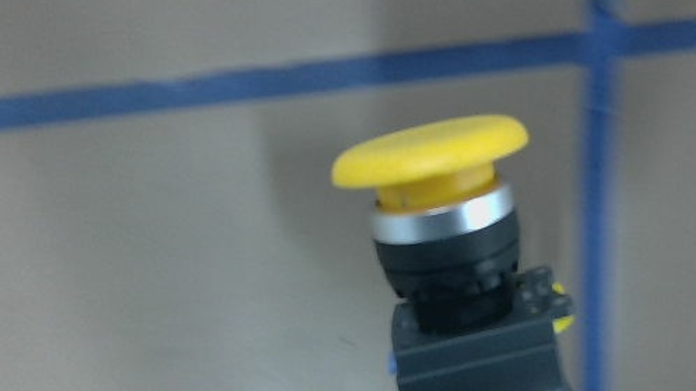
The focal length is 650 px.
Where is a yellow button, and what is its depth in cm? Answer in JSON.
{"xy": [429, 154], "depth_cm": 13.1}
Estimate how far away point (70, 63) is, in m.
0.210
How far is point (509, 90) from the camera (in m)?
0.224
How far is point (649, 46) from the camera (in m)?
0.222
